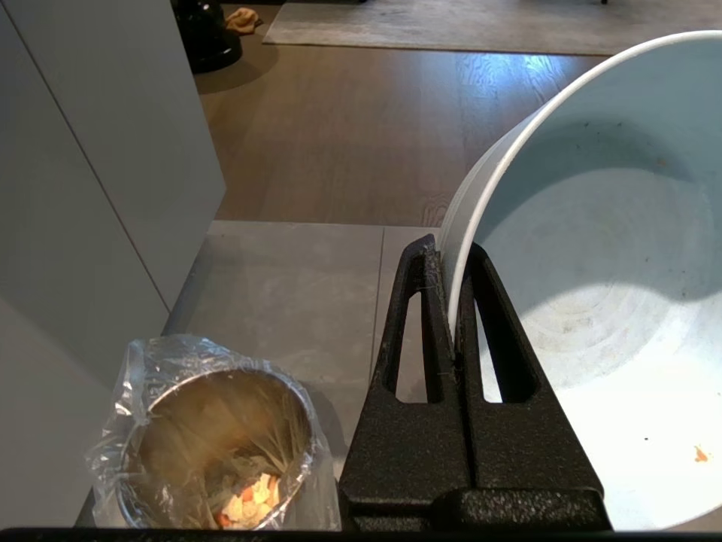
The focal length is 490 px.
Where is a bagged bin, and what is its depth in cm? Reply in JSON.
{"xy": [211, 439], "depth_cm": 63.5}
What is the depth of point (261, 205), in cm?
119.9
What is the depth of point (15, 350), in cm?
52.2
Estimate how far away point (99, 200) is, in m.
0.646
